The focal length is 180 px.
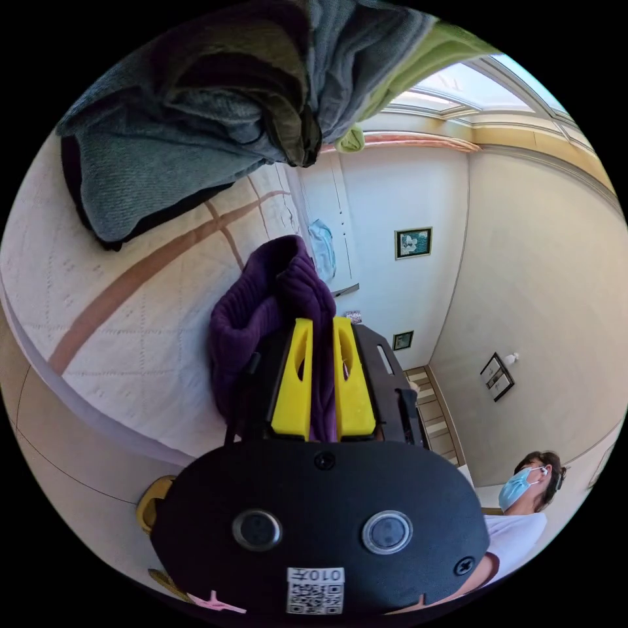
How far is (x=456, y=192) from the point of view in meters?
2.058

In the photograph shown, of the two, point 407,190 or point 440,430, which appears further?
point 440,430

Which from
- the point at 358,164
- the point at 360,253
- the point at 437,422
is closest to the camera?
the point at 358,164

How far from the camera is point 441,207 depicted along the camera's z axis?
2.275 meters

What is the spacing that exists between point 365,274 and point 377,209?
1.135m

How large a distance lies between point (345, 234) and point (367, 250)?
0.495 metres

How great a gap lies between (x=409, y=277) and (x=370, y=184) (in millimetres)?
1850

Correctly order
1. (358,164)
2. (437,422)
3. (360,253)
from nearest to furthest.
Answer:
(358,164) < (360,253) < (437,422)

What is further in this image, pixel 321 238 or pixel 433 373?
pixel 433 373

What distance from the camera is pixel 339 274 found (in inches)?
120.52

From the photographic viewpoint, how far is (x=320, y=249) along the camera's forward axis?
227.1 cm

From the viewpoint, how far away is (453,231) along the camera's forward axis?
100.21 inches

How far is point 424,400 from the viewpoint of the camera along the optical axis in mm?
4600

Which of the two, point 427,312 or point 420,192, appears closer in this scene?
point 420,192

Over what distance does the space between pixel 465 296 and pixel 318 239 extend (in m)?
3.283

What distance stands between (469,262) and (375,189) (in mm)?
2312

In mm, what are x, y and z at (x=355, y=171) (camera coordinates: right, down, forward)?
(550, -2067, 2027)

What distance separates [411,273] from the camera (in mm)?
3141

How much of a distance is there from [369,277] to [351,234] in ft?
2.875

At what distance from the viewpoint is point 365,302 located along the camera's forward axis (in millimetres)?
3554

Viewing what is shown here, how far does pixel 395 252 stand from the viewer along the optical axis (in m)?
2.867

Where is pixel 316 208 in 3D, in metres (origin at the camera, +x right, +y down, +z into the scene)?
(0.004, -1.597, 2.342)

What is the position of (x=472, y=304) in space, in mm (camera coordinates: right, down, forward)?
(3196, -326, 2929)
